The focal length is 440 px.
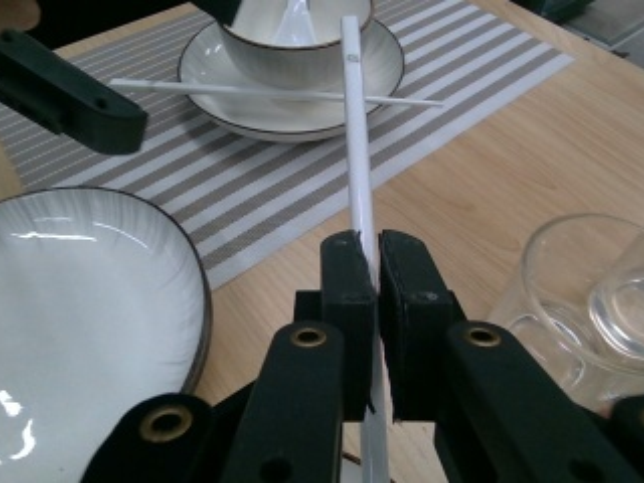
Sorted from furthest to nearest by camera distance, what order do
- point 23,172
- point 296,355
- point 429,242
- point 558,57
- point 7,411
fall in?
1. point 558,57
2. point 23,172
3. point 429,242
4. point 7,411
5. point 296,355

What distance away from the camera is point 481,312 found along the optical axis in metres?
0.26

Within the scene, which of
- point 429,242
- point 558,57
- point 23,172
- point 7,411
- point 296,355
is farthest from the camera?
point 558,57

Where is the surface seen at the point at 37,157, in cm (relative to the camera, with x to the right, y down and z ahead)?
(-21.7, -6.4, 33.6)

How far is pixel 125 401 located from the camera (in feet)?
0.73

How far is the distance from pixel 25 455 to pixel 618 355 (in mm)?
305

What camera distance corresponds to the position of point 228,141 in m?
0.34

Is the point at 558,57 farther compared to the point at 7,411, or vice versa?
the point at 558,57

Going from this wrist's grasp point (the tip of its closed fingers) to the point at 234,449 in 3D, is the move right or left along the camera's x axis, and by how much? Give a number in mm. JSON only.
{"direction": "left", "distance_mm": 21}

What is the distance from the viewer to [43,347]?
0.24 metres

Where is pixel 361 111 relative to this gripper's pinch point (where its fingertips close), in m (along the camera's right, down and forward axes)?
(0.001, -0.049, 0.024)

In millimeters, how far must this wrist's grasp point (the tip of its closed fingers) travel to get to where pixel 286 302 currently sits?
157

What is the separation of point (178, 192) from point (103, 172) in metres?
0.06

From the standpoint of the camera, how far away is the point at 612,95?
369 millimetres

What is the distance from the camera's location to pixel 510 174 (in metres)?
0.32

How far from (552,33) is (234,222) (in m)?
0.37

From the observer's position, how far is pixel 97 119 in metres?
0.12

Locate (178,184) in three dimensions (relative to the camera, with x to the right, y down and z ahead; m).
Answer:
(-0.104, -0.042, 0.319)

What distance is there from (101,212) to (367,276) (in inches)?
8.92

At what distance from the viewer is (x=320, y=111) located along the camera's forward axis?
1.156 feet

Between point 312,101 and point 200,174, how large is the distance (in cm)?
10.7

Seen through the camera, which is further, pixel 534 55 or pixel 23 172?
pixel 534 55

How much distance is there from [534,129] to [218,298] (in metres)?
0.28

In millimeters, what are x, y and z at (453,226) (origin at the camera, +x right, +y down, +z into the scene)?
(89, -10, 293)

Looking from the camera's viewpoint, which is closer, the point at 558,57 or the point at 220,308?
the point at 220,308

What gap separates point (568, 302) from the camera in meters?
0.26

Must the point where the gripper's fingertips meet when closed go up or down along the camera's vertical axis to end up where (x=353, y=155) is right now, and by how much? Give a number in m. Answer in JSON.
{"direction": "up", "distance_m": 0.032}
